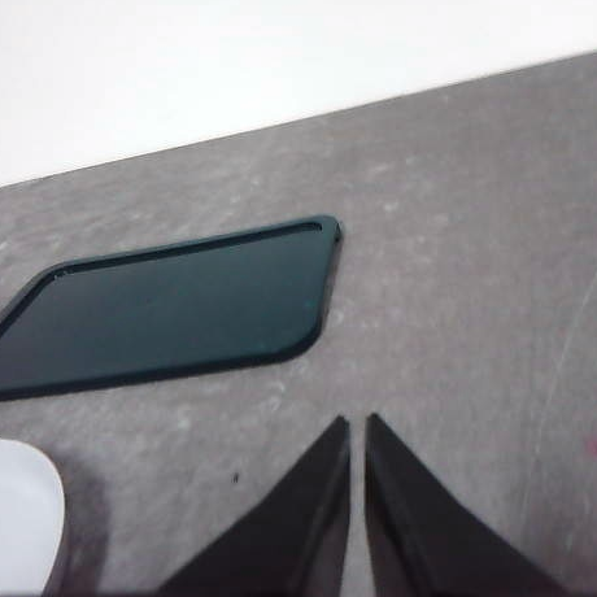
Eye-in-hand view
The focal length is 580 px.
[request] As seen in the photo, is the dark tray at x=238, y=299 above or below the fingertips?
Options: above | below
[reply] above
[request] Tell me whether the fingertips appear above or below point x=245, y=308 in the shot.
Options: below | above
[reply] below
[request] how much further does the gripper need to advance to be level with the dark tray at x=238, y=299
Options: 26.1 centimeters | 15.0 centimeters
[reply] 26.1 centimeters
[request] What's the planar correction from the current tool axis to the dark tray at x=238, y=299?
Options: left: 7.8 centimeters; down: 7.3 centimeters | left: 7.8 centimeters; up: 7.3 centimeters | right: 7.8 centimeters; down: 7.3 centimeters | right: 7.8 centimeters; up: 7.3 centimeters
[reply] left: 7.8 centimeters; down: 7.3 centimeters
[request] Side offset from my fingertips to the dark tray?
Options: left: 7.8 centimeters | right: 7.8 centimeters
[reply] left: 7.8 centimeters
